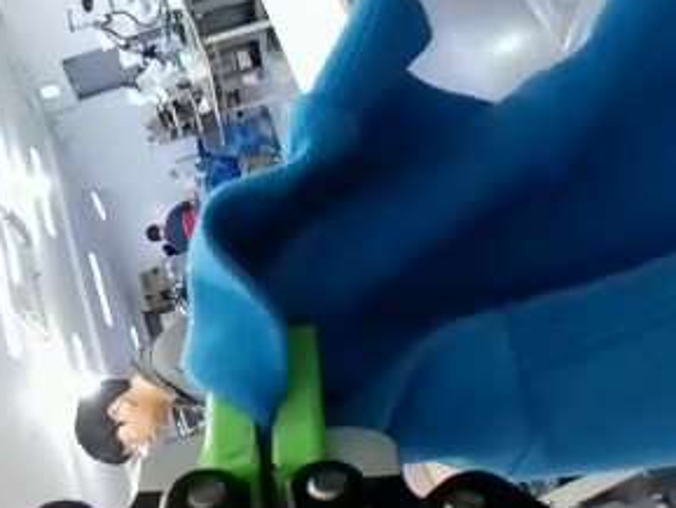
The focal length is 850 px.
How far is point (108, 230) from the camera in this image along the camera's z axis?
7.62 meters

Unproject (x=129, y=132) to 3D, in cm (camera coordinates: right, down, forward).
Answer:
(-188.6, -109.3, 747.7)

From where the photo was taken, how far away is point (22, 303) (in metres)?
5.54

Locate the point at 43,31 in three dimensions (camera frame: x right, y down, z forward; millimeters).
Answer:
(-2676, -2002, 7202)

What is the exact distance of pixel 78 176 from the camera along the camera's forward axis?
7547 millimetres

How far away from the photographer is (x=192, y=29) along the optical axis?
655.7cm

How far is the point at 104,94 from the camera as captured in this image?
24.205 feet

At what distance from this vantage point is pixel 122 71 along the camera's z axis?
7.38m

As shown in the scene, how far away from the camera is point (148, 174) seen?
7.61 meters

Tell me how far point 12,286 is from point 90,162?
7.608 ft

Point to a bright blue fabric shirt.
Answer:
[665,141]

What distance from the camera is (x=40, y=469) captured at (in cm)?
473.9

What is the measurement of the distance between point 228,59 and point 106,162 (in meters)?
1.52
